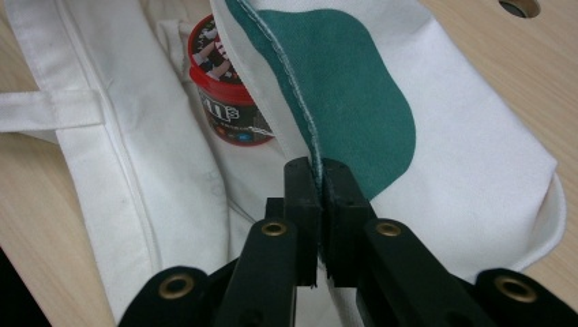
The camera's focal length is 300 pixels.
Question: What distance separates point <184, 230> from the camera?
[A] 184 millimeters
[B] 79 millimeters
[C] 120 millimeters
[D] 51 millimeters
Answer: [A]

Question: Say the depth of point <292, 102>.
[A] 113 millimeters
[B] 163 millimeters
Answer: [A]

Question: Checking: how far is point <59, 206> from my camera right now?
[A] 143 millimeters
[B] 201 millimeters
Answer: [B]

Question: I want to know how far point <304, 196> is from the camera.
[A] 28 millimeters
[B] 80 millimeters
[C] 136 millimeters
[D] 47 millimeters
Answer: [B]

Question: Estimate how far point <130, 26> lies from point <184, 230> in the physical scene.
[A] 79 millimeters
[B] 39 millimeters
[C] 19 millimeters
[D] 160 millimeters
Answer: [D]

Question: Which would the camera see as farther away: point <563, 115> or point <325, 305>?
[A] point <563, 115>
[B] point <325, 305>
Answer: [A]

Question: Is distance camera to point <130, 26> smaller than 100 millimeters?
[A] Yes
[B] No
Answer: [B]

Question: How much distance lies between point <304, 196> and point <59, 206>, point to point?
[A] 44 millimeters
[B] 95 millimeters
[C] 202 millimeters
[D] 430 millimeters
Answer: [C]

